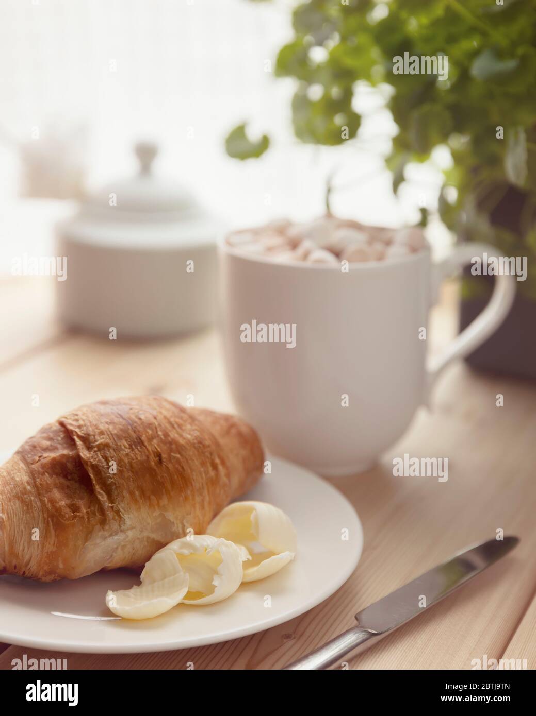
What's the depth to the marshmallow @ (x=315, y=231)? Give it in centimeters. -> 53.4 centimeters
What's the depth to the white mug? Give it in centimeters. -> 52.0 centimeters
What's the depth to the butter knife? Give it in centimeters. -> 45.1 centimeters
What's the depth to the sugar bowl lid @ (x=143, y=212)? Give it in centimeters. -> 69.3 centimeters
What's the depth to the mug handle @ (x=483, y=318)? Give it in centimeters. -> 56.6 centimeters
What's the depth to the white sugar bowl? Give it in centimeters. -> 67.6 centimeters
